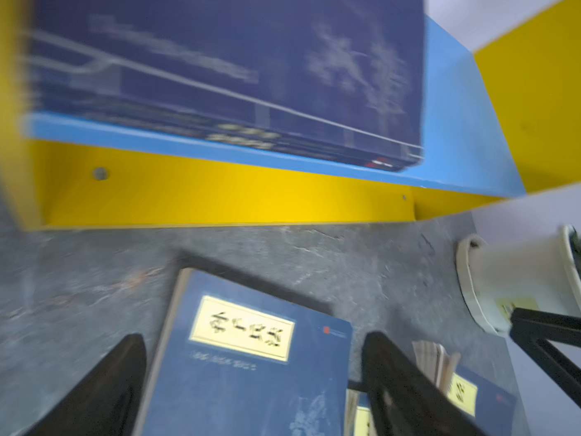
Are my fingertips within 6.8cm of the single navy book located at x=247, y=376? no
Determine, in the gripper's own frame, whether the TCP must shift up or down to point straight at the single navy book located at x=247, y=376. down
